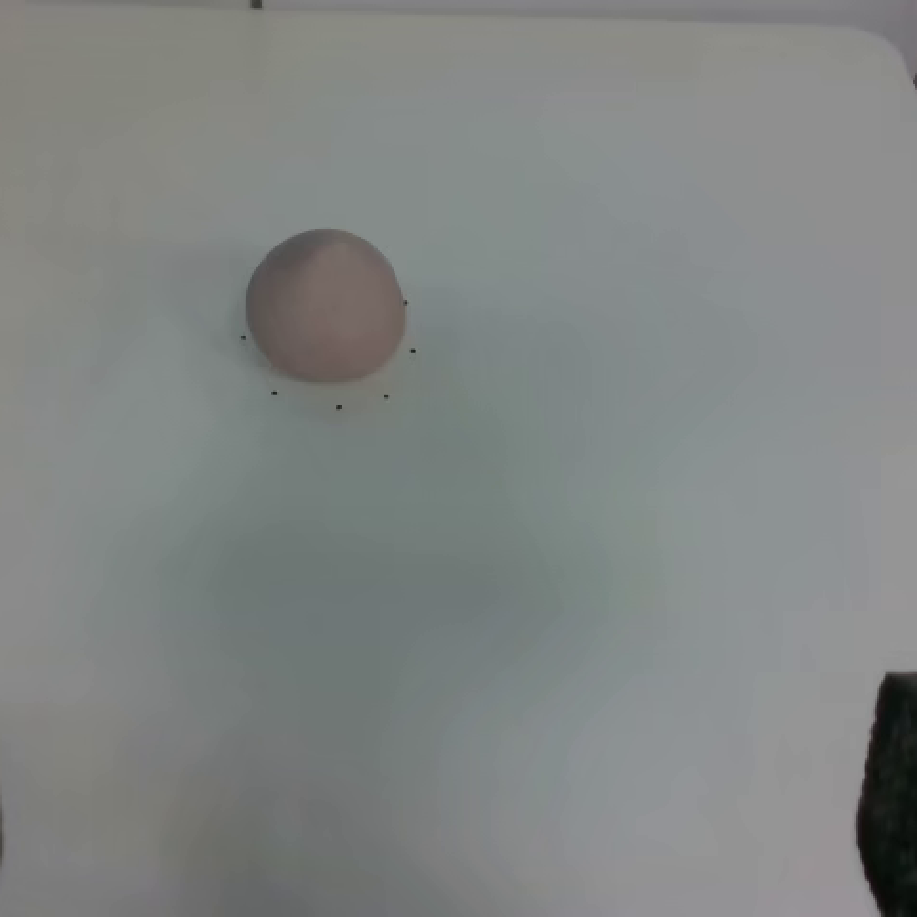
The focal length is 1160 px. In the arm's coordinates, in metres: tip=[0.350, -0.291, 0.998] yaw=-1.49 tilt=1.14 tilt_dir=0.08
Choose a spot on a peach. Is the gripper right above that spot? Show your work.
Peach: pixel (329, 300)
Where the gripper would land: below the image
Gap right in the image: about -0.018 m
Gap up in the image: about 0.307 m
Image right, in the arm's axes = (cos(yaw), sin(yaw)) = (cos(-1.49), sin(-1.49)) = (0.081, -0.997)
Image up, in the arm's axes = (-sin(yaw), cos(yaw)) = (0.997, 0.081)
Move = gap right * image right + gap up * image up = -0.018 * (0.081, -0.997) + 0.307 * (0.997, 0.081) = (0.305, 0.043) m
Goal = tip + move = (0.350, -0.291) + (0.305, 0.043) = (0.655, -0.248) m
Length of the move = sqrt(0.305^2 + 0.043^2) = 0.308 m
Lined up (within 0.02 m)? 0.308 >= 0.02, so no
